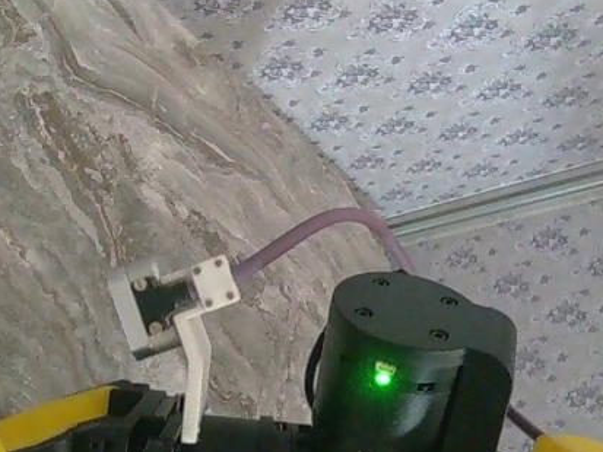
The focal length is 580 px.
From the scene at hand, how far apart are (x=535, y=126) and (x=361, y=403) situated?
0.66 metres

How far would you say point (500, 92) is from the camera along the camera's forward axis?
705 mm

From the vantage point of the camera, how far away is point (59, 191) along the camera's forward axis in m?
0.36

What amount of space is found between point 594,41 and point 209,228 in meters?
0.46

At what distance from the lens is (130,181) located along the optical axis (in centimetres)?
42.5

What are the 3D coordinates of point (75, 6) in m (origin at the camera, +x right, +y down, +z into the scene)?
(-0.168, -0.163, 0.420)

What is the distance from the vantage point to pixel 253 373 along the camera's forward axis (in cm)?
50.4

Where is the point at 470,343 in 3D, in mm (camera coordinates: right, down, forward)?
(58, 40, 199)

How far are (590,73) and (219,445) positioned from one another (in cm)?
63.8

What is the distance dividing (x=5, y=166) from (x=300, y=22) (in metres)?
0.35

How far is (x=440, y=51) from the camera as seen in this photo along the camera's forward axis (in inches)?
25.05

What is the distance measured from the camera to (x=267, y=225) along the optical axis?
0.59 m

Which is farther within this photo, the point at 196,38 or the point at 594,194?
the point at 594,194

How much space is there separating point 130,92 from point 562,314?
672mm

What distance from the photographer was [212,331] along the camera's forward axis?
1.533 ft

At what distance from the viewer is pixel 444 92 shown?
698mm

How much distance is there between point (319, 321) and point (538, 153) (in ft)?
1.37

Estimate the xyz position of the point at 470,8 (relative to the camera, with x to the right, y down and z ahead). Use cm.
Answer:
(16.6, -21.4, 58.5)

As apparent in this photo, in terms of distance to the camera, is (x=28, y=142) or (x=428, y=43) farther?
(x=428, y=43)

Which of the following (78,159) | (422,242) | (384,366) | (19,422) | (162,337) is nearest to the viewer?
(384,366)

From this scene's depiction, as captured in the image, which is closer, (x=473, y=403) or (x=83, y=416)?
(x=473, y=403)

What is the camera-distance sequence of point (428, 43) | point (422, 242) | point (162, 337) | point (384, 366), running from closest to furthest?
point (384, 366) < point (162, 337) < point (428, 43) < point (422, 242)

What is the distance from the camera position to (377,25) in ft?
1.96
